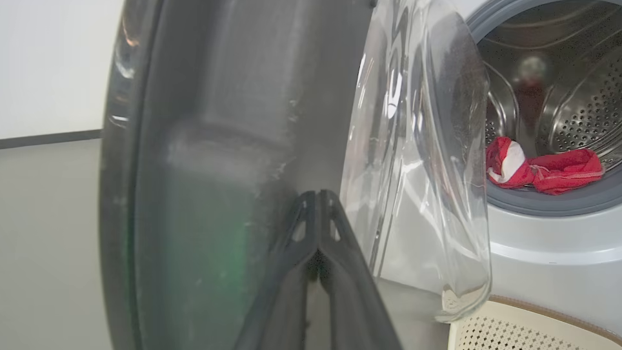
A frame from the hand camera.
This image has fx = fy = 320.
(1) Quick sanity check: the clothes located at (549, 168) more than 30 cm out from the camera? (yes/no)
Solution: Yes
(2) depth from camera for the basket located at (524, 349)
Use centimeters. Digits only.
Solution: 55.3
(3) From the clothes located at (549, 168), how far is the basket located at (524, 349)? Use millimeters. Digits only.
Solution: 333
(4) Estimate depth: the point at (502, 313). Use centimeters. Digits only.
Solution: 54.8
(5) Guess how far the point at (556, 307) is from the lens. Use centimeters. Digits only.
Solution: 51.5
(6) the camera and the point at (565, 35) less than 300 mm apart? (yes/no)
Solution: No
